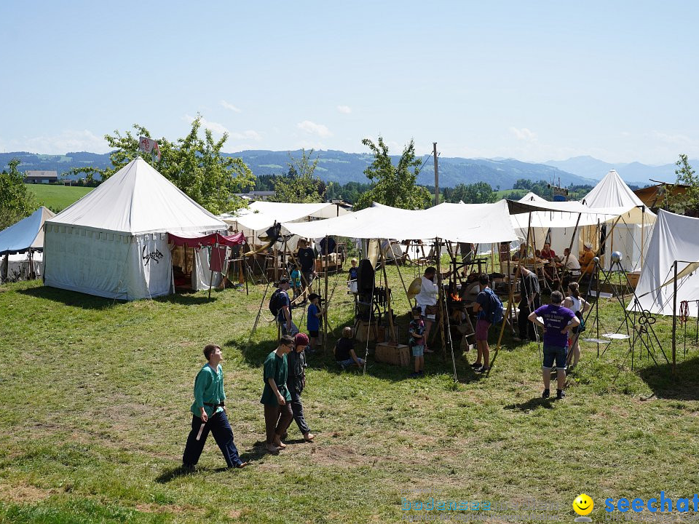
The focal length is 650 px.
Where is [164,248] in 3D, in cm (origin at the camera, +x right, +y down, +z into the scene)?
(-541, -39, 1895)

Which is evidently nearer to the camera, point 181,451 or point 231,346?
point 181,451

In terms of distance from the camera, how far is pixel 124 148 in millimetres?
28036

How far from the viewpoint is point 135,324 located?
50.7ft

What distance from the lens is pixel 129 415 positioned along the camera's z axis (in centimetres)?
949

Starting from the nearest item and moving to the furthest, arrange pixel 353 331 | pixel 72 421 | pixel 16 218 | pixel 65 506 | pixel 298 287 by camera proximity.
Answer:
pixel 65 506, pixel 72 421, pixel 353 331, pixel 298 287, pixel 16 218

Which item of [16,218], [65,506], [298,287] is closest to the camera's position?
[65,506]

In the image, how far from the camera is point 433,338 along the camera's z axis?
12.3 meters

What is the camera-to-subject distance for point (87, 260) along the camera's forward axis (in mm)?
18991

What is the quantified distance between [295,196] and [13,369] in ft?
146

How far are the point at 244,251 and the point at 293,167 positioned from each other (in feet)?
133

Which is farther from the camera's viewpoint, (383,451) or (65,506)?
(383,451)

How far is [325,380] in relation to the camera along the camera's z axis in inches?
431

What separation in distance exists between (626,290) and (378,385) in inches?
429

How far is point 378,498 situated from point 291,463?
1.44 metres

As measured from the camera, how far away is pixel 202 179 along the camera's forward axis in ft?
85.1

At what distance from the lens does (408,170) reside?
1411 inches

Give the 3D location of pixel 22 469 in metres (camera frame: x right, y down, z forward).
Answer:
(-3.60, 2.29, 7.16)

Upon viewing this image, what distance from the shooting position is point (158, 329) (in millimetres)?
14847

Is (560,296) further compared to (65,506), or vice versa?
(560,296)

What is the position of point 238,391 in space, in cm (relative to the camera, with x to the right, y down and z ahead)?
(-179, 208, 1047)

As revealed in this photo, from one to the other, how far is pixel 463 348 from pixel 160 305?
29.4 ft

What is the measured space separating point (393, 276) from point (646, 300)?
9.18 meters
